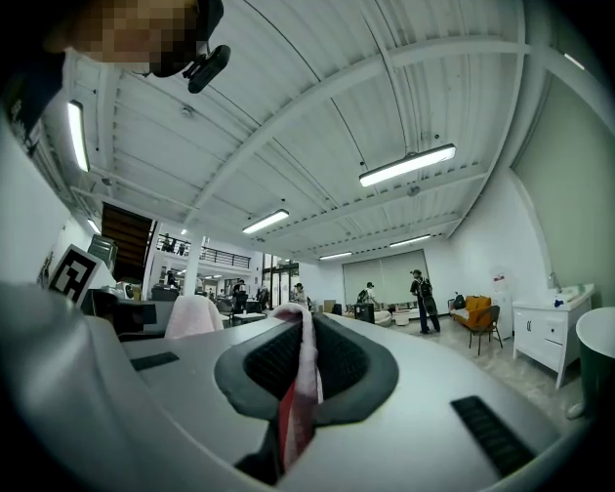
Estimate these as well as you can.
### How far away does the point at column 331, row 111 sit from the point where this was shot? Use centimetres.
Looks like 115.0 centimetres.

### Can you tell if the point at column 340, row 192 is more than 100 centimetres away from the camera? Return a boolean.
True

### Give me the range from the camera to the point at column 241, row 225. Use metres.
Estimated at 3.476 metres.

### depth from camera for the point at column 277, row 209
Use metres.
The point at column 277, row 209 sits about 2.875 metres away.

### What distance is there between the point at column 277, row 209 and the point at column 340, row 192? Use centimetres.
About 125.9 centimetres.

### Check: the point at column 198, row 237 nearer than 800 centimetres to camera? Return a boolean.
True

